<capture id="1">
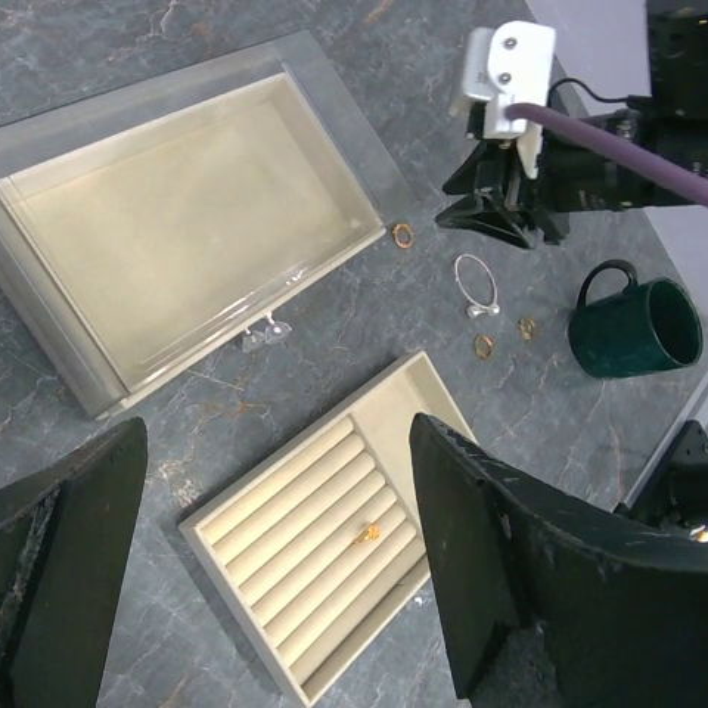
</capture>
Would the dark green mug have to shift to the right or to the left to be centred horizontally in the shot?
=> left
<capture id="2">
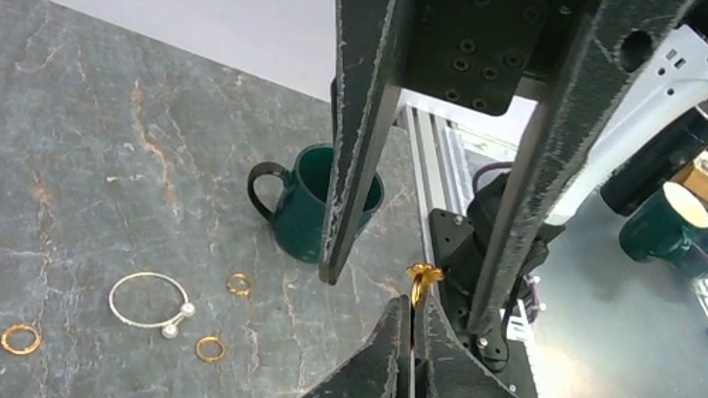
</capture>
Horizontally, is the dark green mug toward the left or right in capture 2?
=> right
